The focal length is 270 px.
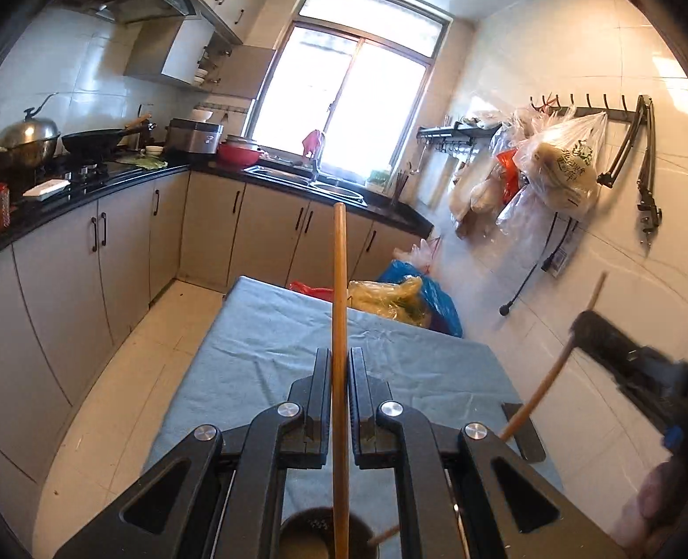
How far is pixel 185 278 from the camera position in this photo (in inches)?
62.14

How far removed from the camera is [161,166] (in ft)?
3.21

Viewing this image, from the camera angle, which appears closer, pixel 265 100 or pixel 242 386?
pixel 242 386

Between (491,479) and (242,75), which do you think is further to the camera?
(242,75)

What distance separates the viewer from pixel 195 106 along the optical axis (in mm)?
1507

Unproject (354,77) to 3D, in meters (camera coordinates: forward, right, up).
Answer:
(1.611, 0.087, 1.514)

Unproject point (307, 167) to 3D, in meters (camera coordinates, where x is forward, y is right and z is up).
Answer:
(1.843, -0.265, 0.816)

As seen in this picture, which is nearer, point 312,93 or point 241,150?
point 241,150

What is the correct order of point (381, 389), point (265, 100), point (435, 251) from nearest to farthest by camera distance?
point (381, 389), point (435, 251), point (265, 100)

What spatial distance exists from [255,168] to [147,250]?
2.758ft

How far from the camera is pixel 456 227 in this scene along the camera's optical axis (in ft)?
3.66

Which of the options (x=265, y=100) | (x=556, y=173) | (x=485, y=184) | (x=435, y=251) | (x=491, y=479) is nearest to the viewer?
(x=491, y=479)

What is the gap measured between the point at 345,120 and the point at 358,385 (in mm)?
2086

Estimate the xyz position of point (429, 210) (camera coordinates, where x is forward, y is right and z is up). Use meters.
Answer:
(1.593, 0.534, 0.429)

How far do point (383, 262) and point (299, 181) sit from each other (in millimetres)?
701

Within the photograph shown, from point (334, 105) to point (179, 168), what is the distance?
1.20 meters

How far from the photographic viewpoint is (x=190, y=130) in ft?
3.61

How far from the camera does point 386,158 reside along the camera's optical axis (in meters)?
1.92

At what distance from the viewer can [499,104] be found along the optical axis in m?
1.02

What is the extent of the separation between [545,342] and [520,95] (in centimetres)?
109.9

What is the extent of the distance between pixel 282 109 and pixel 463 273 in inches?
68.02

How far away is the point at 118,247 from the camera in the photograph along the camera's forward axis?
2.654ft

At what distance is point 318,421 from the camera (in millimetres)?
74
